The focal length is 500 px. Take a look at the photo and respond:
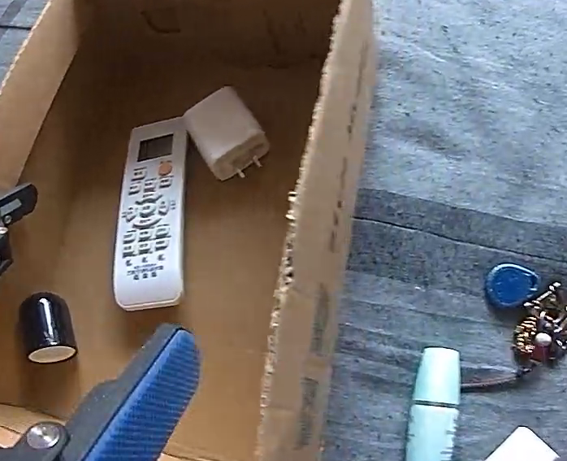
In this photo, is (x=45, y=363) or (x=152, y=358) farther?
(x=45, y=363)

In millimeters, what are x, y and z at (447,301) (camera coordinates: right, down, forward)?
(93, 42, 276)

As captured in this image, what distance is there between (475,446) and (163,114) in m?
0.308

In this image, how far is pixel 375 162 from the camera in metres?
0.314

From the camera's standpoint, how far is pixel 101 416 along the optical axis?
87 mm

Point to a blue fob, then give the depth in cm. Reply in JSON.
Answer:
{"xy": [511, 286], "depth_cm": 26.9}

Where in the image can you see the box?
[335, 189]

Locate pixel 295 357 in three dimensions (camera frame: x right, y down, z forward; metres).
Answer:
(0.003, 0.049, 0.192)

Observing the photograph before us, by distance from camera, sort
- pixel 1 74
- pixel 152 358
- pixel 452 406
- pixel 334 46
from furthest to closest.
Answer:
1. pixel 1 74
2. pixel 452 406
3. pixel 334 46
4. pixel 152 358

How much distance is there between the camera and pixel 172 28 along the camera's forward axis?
350 millimetres

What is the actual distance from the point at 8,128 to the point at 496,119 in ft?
1.051

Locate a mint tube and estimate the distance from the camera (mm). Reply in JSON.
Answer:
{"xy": [434, 421], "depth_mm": 239}

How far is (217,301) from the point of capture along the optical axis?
0.308m

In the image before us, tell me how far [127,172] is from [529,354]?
0.283m

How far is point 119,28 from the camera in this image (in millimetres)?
354

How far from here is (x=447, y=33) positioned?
340mm

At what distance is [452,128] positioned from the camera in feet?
1.032

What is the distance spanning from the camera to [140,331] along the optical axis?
0.313 metres

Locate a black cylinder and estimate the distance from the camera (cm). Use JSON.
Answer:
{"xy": [49, 328], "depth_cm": 29.7}

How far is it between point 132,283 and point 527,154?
26.5 cm

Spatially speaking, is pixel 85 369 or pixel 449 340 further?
pixel 85 369
